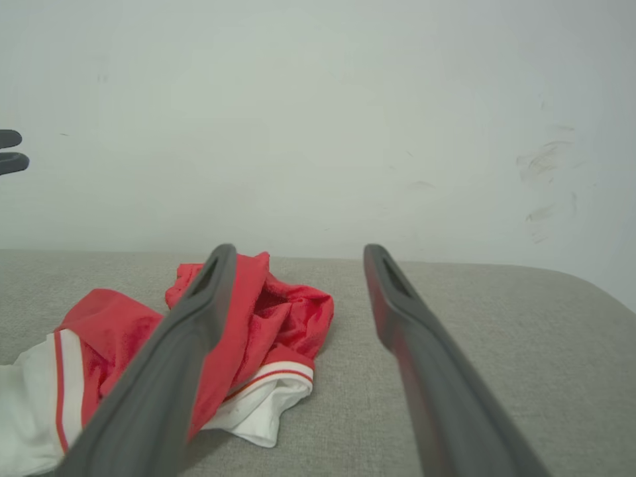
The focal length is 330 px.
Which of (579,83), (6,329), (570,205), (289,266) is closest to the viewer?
(6,329)

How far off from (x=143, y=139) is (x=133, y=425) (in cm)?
61.8

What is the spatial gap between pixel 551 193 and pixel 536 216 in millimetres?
46

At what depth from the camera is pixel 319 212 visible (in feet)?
1.969

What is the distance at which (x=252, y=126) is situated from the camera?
54.5 cm

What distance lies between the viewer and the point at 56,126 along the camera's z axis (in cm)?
55.8

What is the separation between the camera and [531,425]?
0.235 m

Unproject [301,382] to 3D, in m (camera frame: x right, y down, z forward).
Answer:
(-0.012, 0.103, 0.230)

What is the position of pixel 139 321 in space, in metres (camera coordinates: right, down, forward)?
(-0.124, 0.058, 0.215)

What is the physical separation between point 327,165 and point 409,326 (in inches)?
20.07

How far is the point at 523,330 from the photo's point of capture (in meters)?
0.326

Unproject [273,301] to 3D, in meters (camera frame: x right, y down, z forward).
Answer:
(-0.044, 0.062, 0.322)

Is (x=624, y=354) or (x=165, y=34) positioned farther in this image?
(x=165, y=34)

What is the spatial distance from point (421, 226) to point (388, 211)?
0.067 meters

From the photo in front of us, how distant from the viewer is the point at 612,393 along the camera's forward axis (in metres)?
0.263

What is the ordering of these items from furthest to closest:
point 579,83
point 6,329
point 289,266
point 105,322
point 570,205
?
point 570,205 → point 579,83 → point 289,266 → point 6,329 → point 105,322

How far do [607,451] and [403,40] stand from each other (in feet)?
1.710

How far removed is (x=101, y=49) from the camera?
50.4cm

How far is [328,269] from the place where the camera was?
43.4cm

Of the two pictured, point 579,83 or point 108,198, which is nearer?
point 579,83

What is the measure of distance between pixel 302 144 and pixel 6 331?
0.462m

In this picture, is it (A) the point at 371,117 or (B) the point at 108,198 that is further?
(B) the point at 108,198

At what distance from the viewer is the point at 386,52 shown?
0.493 meters
